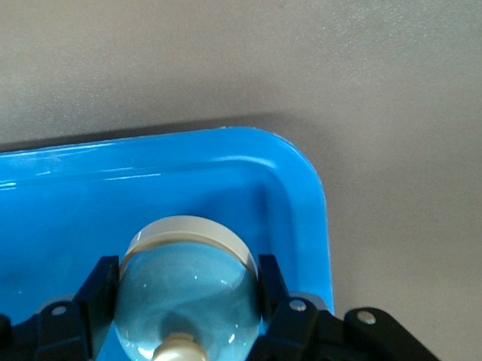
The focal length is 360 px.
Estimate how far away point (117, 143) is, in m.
0.15
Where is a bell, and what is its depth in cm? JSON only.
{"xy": [181, 301], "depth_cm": 12.3}
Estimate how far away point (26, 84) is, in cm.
19.0
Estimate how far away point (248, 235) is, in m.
0.19
